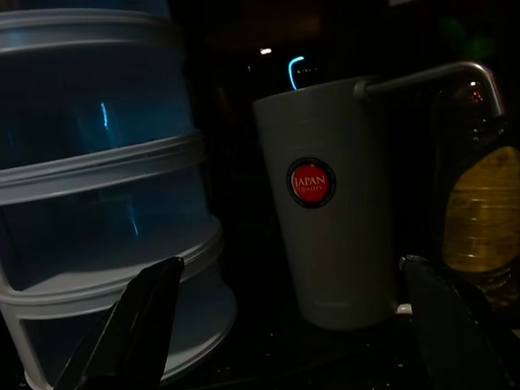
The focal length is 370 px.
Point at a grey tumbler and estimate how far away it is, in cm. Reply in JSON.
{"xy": [331, 195], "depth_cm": 32.2}
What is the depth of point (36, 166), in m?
0.27
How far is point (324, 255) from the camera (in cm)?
34.5
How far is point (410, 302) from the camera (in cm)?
10.4
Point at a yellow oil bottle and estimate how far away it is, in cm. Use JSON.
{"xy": [482, 214], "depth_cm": 35.8}
